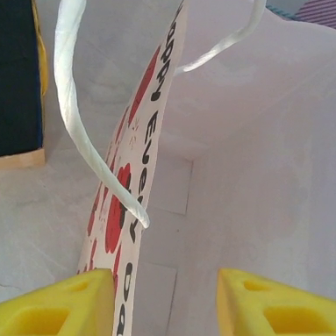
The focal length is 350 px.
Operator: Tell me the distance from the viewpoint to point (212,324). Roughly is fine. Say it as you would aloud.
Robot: Thirty centimetres
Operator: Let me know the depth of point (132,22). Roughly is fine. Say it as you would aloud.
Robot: Forty-eight centimetres
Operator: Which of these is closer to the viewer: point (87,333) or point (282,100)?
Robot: Point (87,333)
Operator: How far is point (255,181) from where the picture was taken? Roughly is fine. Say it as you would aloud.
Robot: Twenty-eight centimetres
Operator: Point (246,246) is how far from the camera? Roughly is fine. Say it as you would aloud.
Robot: Twenty-eight centimetres
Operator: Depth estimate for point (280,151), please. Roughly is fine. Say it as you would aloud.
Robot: Twenty-six centimetres
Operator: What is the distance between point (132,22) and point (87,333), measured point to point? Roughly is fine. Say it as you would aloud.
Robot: Forty-eight centimetres
